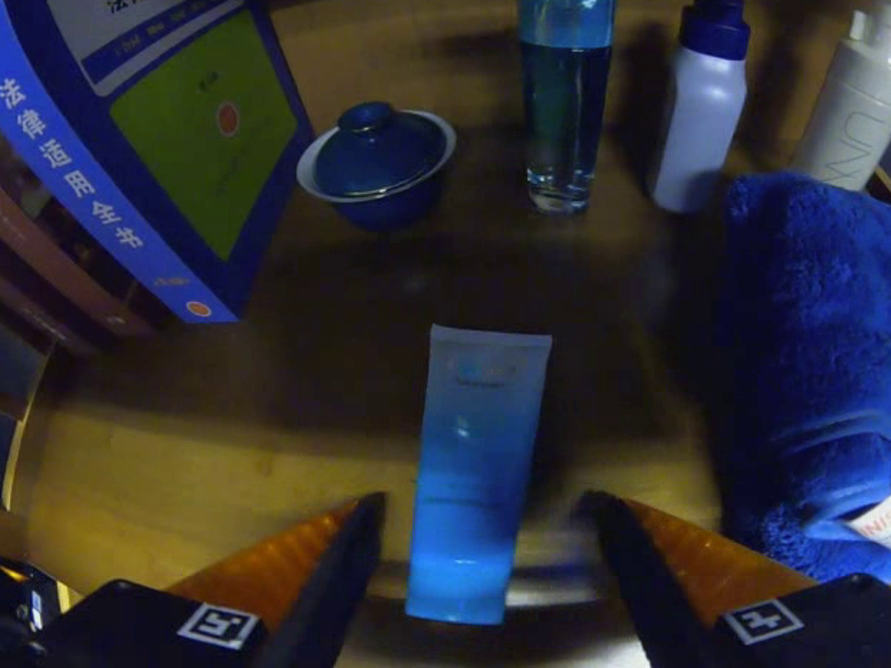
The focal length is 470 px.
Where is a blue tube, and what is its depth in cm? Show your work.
Pixel: (477, 481)
Opposite edges: (420, 470), (526, 481)
Size in the image = √((526 - 420)² + (481 - 470)²) = 107 px
Physical size ≈ 3.2 cm
Distance from the camera = focal length × physical size / size in the image = 470 × 3.2 / 107 = 14.1 cm
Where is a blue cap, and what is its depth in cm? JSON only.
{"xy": [568, 0], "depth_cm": 11.4}
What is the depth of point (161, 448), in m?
0.170
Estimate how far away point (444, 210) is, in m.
0.231
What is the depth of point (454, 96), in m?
0.256
